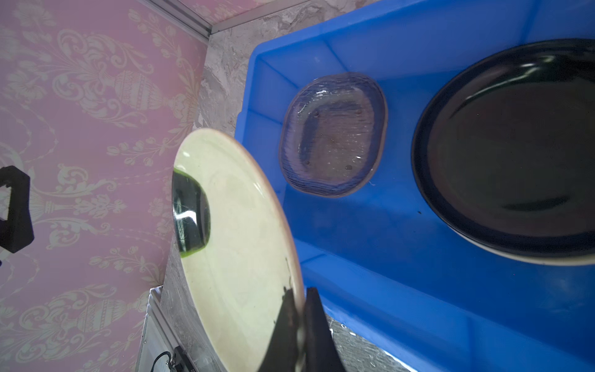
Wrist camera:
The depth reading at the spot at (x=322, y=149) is 28.1 cm.
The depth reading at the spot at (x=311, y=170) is 28.3 cm.
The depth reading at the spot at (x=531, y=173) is 16.5 cm.
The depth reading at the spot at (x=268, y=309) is 12.4 cm.
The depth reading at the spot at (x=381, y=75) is 24.6 cm.
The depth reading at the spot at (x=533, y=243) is 15.4 cm.
